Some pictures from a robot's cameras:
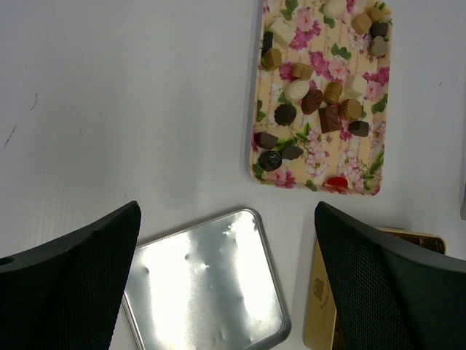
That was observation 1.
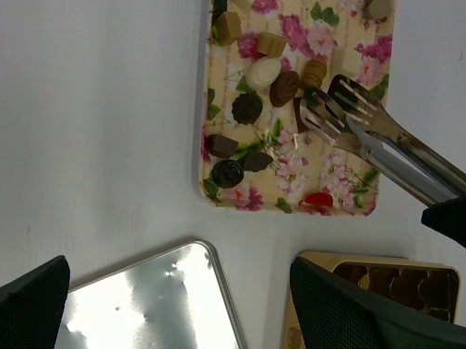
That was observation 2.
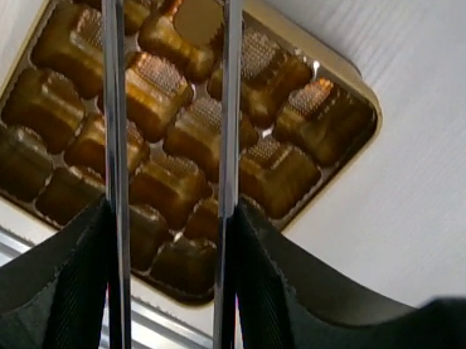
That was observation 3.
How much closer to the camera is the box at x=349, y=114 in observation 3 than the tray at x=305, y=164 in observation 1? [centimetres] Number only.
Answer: 11.6
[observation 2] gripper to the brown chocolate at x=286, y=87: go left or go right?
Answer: right
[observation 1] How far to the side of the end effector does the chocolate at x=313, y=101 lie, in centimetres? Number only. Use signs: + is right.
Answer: +11.3
